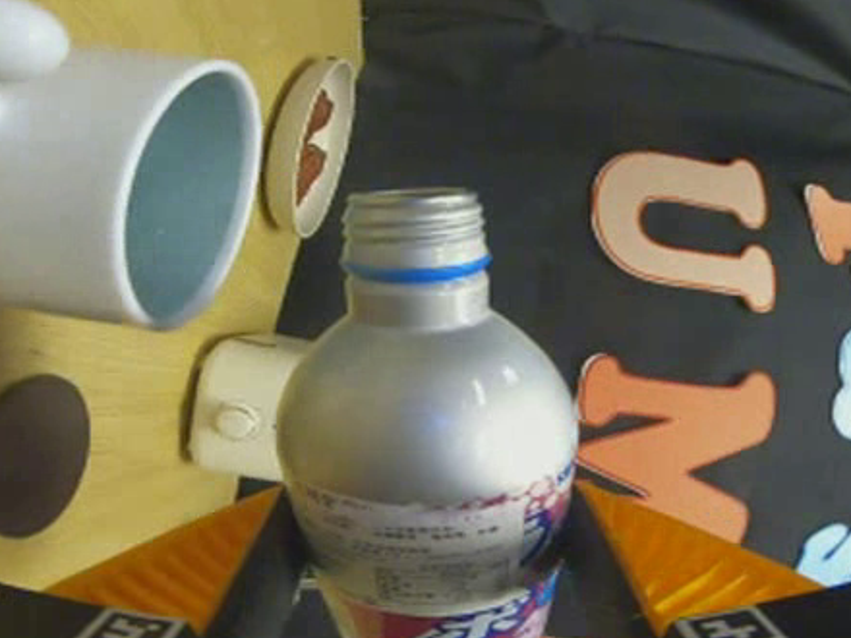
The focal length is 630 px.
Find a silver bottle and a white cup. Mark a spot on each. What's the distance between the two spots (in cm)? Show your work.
Silver bottle: pixel (430, 432), depth ≈ 10.6 cm
White cup: pixel (14, 182), depth ≈ 9.3 cm
Gap in the image plane ≈ 8.8 cm
Depth gap = 10.6 − 9.3 = 1.3 cm
Distance = √(gap in the image plane² + depth gap²) = √(8.8² + 1.3²) = 8.9 cm
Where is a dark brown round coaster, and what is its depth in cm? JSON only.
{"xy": [26, 455], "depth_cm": 22.1}
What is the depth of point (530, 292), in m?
0.672
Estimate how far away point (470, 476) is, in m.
0.105
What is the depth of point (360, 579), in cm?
11.7
